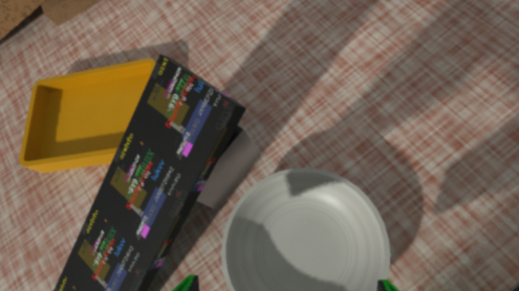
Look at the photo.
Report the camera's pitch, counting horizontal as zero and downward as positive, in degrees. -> 65°.
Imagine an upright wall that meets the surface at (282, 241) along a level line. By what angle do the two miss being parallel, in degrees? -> 90°.
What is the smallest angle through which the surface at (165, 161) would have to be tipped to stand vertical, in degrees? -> 68°.
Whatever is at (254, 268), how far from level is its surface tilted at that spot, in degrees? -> 34°.
